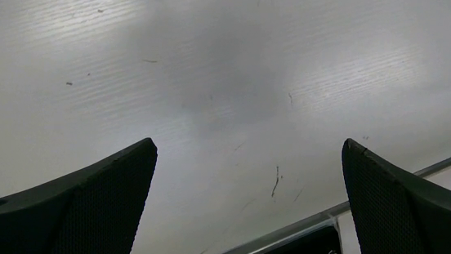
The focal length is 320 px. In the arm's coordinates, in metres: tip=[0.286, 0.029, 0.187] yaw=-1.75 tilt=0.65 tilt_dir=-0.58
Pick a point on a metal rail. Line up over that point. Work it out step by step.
Metal rail: pixel (271, 241)
Spot straight below the gripper: (203, 74)
Offset right in the image ≈ 0.077 m
Offset up in the image ≈ -0.217 m
Image right, in the arm's axes = (cos(yaw), sin(yaw)) = (cos(-1.75), sin(-1.75)) = (-0.178, -0.984)
Image up, in the arm's axes = (-sin(yaw), cos(yaw)) = (0.984, -0.178)
Move = offset right × image right + offset up × image up = 0.077 × (-0.178, -0.984) + (-0.217) × (0.984, -0.178) = (-0.227, -0.037) m
New position = tip + move = (0.286, 0.029) + (-0.227, -0.037) = (0.059, -0.008) m
Distance to move = √((-0.227)² + (-0.037)²) = 0.230 m
Lined up to begin with (within 0.02 m)? 0.230 ≥ 0.02, so no
